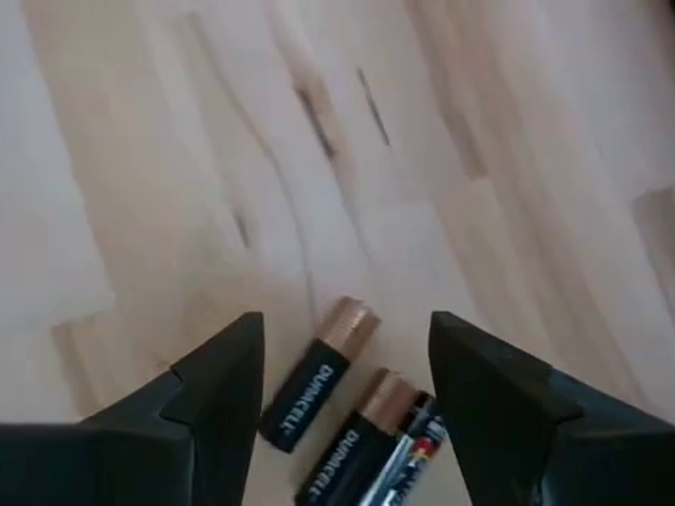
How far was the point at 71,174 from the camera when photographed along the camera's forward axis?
13.6cm

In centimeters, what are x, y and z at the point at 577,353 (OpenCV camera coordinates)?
(8.0, 3.4, 15.8)

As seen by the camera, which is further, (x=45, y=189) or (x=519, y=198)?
(x=519, y=198)

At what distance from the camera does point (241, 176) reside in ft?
0.478

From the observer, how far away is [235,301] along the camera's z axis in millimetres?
140

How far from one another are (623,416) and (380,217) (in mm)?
99

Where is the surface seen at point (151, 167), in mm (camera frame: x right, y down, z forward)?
(-60, -27, 141)

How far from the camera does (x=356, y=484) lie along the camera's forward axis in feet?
0.425

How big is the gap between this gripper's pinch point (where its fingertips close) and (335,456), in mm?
46

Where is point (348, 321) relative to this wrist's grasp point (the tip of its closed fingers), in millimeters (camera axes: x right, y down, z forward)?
(1, 2, 31)

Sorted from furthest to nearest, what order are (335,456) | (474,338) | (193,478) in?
(335,456) → (474,338) → (193,478)

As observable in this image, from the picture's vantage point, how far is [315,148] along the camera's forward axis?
15.1cm

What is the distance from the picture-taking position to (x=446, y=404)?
3.70 inches

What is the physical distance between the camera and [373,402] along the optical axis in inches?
5.36

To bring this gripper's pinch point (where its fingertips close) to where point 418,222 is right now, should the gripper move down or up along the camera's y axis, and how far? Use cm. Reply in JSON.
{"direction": "up", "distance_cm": 2.9}

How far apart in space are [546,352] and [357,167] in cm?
8.8

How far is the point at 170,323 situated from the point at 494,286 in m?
0.106

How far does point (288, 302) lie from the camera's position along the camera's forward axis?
14.3cm

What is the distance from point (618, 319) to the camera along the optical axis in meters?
0.162

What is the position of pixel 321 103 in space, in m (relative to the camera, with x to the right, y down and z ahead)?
(-0.006, -0.051, 0.154)

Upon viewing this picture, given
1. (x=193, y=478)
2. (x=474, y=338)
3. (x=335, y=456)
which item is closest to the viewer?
(x=193, y=478)

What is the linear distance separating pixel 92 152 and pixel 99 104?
0.016 meters

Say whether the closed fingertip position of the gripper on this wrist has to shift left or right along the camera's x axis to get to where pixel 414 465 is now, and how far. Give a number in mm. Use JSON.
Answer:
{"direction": "right", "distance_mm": 20}

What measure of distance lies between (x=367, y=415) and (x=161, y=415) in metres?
0.087

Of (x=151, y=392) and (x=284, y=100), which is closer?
(x=151, y=392)

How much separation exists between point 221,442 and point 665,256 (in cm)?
17.0

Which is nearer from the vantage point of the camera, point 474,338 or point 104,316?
point 474,338
